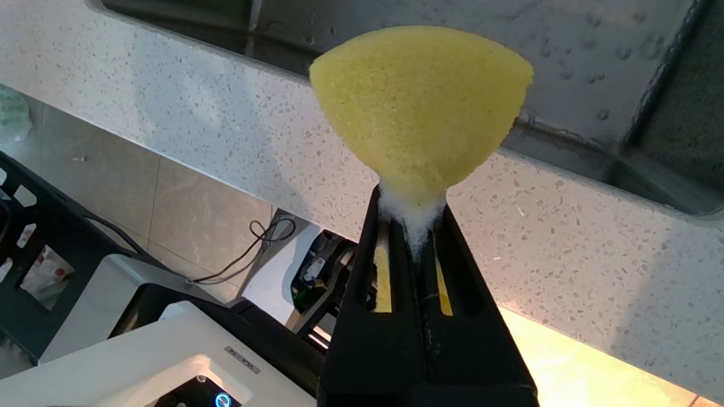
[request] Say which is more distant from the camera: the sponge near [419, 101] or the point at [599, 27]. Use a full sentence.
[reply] Of the two, the sponge near [419, 101] and the point at [599, 27], the farther is the point at [599, 27].
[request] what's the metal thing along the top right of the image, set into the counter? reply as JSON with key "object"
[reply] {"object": "sink"}
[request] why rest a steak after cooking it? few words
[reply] so it keeps its juices
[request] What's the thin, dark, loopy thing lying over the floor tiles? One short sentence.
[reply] It's a black cable.
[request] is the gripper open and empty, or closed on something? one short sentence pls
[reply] It's closed on something, pinching it between the black fingers.
